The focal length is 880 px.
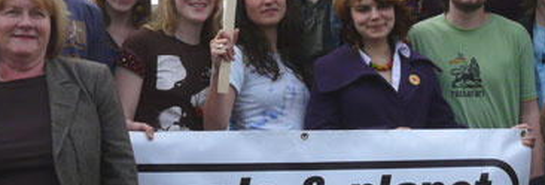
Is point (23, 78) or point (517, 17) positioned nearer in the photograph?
point (23, 78)

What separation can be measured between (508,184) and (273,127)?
3.70 feet

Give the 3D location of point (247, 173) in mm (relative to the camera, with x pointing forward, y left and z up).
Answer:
(3823, 105, -352)

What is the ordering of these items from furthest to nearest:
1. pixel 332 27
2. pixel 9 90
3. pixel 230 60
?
pixel 332 27 → pixel 230 60 → pixel 9 90

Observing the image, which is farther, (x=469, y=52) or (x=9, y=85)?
(x=469, y=52)

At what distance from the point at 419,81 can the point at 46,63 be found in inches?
67.5

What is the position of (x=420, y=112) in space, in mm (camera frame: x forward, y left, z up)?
(4041, -688, -94)

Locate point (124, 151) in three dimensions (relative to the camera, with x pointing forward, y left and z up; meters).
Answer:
(3.25, 0.54, -0.22)

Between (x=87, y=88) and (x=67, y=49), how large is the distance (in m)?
0.73

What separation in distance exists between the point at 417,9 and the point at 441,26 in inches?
29.4

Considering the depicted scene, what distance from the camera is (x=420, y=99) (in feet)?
13.3

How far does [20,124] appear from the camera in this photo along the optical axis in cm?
313

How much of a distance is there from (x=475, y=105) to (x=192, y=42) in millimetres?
1437

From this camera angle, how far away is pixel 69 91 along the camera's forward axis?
126 inches

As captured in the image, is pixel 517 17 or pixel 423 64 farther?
pixel 517 17

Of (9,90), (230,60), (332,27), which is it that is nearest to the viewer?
(9,90)

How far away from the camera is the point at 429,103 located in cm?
408

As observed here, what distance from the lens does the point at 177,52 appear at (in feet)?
14.0

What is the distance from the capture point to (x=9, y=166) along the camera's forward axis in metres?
3.09

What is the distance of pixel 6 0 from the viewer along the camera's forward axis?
3259 mm

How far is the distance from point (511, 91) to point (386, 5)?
77cm

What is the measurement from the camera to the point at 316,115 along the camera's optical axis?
13.3ft

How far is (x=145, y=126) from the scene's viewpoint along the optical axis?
12.3ft
